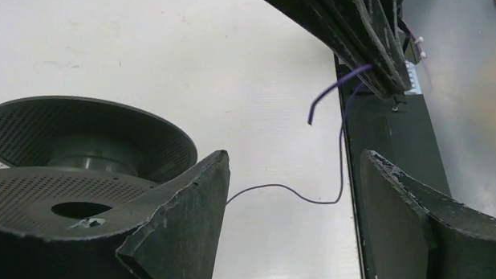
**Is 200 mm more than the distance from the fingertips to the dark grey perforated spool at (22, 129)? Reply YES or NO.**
NO

